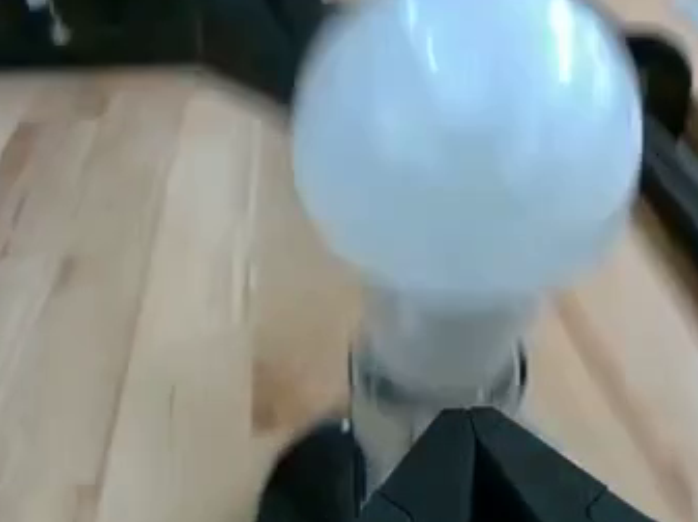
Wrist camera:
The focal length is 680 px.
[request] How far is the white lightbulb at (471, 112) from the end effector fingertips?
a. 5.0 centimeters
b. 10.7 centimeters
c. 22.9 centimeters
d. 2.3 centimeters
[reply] a
